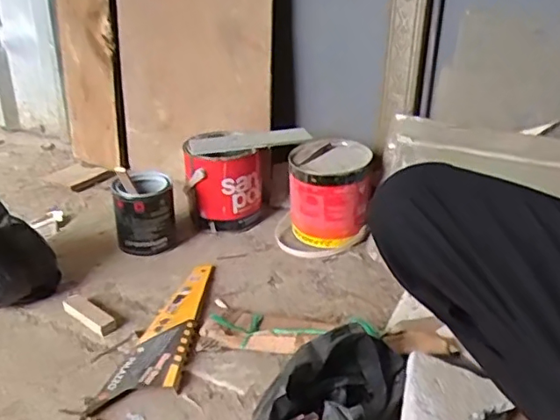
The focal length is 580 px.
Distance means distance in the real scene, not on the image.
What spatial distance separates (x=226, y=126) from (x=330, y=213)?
1.272ft

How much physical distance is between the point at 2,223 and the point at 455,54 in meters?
0.837

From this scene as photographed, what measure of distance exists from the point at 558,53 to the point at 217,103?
0.670 meters

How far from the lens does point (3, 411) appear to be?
738mm

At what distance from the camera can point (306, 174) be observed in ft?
3.412

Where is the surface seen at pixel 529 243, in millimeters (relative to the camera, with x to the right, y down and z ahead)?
(223, 30, 523)

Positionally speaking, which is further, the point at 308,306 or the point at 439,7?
the point at 439,7

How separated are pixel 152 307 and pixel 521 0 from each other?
831mm

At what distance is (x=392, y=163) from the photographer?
3.621 feet

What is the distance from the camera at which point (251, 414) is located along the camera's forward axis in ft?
2.411

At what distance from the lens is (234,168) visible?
1.096 m

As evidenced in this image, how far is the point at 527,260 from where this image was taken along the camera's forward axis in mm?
516

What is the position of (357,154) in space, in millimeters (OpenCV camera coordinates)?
(146, -105, 1102)

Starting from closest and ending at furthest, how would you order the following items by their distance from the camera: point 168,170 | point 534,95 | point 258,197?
point 534,95
point 258,197
point 168,170

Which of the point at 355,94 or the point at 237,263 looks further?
the point at 355,94

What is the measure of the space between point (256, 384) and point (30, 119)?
1.234 meters

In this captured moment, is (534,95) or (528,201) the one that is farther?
(534,95)

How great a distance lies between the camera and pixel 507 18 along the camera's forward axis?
1.049 meters

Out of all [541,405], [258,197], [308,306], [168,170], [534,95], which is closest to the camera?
[541,405]

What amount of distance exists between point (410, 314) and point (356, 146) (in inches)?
14.47

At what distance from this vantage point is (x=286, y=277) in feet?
3.315

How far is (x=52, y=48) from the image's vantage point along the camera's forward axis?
4.850 feet

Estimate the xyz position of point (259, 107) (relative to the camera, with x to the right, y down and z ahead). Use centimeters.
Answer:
(-4.6, -22.9, 130.7)
